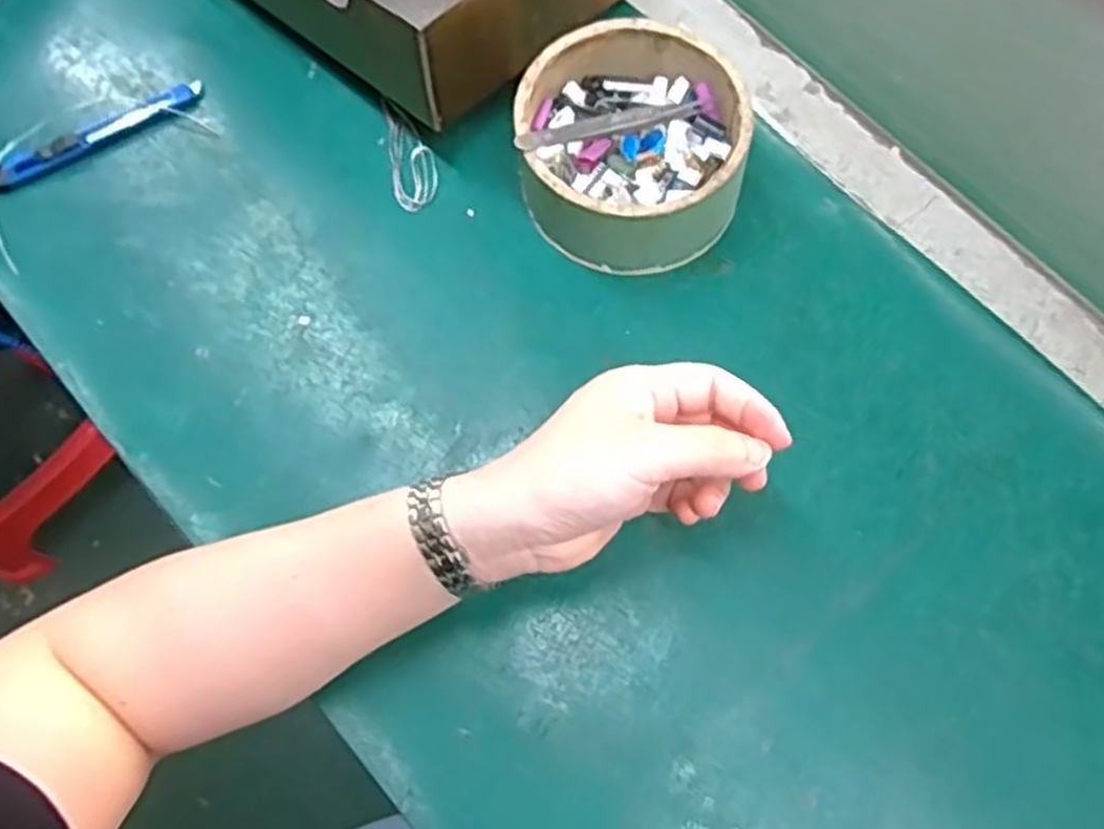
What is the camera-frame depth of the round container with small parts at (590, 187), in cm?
43.4
